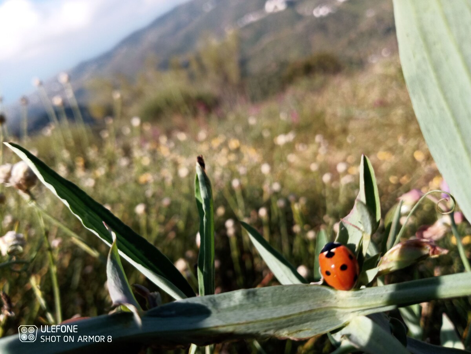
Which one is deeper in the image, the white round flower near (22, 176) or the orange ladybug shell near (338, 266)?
white round flower
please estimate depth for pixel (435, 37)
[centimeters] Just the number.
6.2
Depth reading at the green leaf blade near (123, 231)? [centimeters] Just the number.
6.9
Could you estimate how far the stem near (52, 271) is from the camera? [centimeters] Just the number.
11.3
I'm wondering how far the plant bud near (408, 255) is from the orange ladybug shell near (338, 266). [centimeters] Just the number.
1.0
